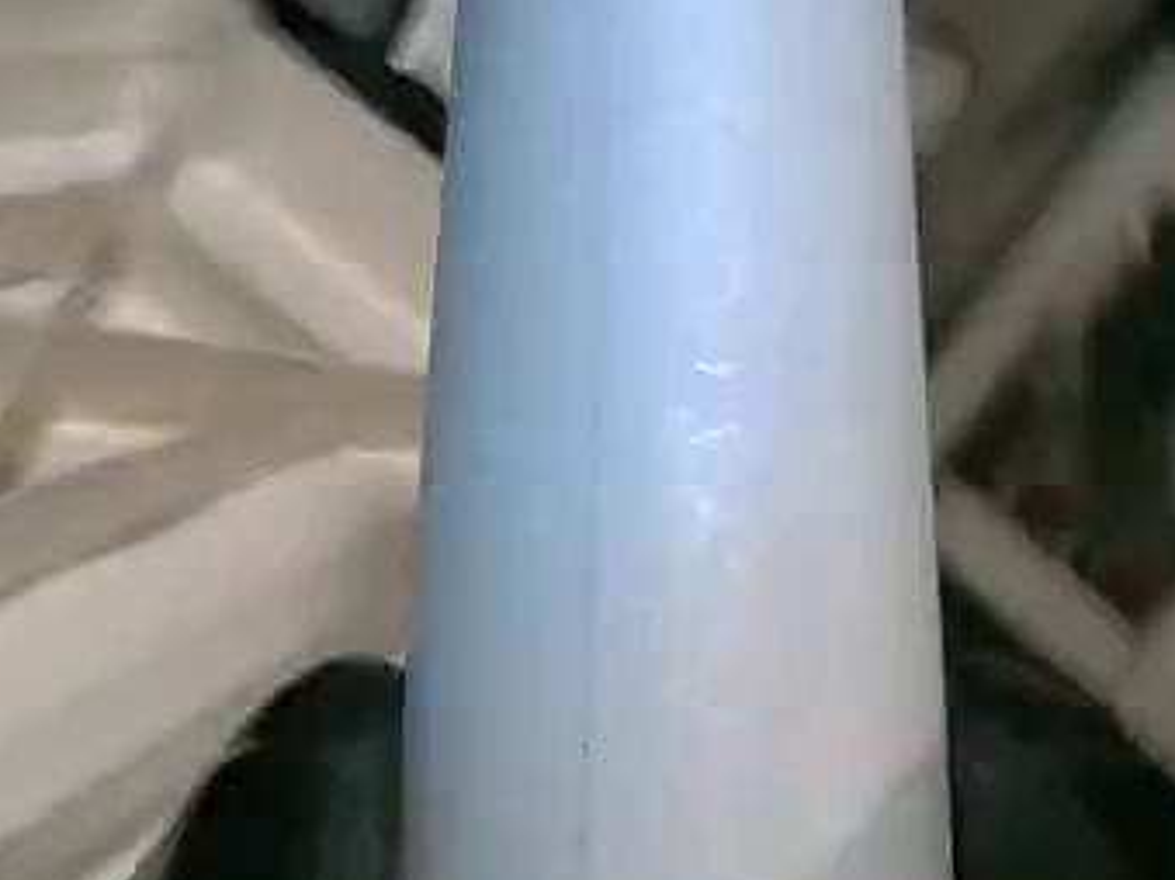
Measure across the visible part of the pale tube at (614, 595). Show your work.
Actual size ≈ 3.5 cm
Edges: (424, 595), (934, 595)
Apparent size = 934 - 424 = 510 px
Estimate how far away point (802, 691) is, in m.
0.088
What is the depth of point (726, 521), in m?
0.090
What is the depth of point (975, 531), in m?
1.300
